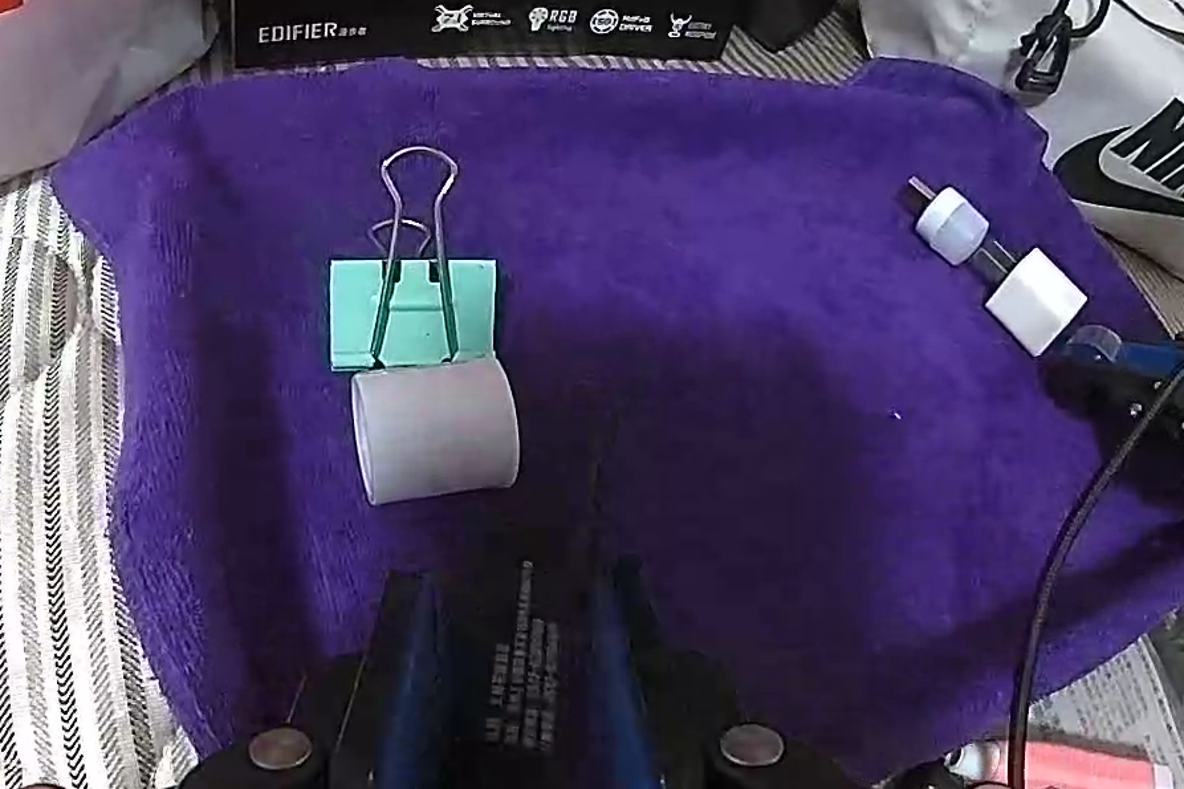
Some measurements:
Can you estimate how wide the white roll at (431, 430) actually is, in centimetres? approximately 3.4 cm
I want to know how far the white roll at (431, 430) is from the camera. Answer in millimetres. approximately 169 mm
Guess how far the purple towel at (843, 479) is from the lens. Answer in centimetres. approximately 20.7 cm
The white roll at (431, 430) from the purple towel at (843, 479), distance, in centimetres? approximately 11.4 cm
